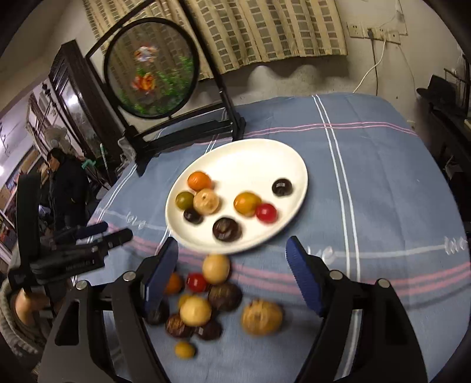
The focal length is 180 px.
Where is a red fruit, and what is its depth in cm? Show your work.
Pixel: (265, 211)
Edge pixels: (255, 213), (277, 213)
Apparent size = 277 - 255 = 22 px
Physical size ≈ 3.0 cm
Distance from the camera = focal length · physical size / apparent size = 180 · 3.0 / 22 = 24.5 cm
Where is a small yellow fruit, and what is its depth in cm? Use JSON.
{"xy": [216, 265], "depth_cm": 21.6}
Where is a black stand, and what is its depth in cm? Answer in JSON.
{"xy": [232, 125], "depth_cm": 41.4}
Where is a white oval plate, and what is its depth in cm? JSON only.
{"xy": [246, 165], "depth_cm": 36.2}
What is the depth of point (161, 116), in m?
0.454
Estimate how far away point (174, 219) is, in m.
0.307
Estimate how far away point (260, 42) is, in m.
0.649
